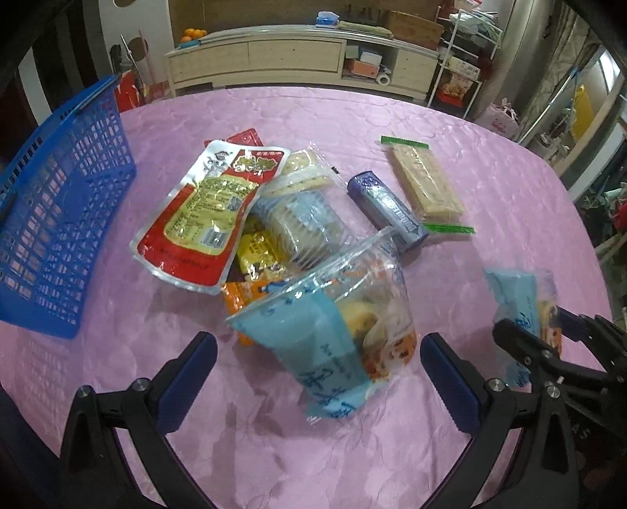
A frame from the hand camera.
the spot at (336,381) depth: 10.1 centimeters
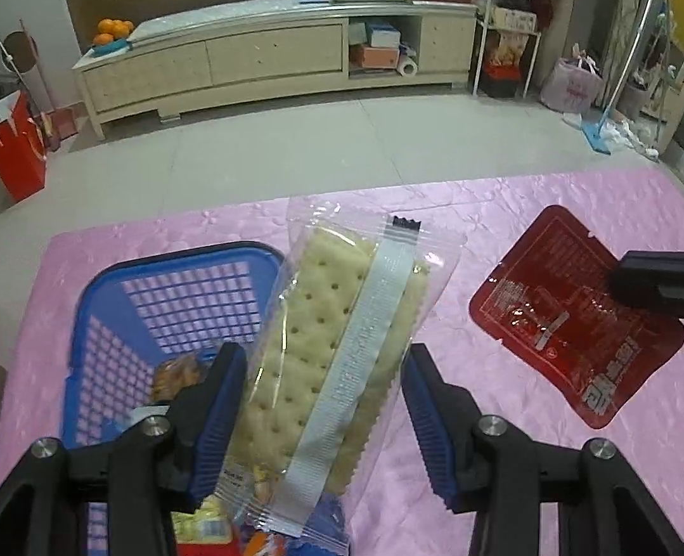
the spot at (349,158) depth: 129.3 centimeters
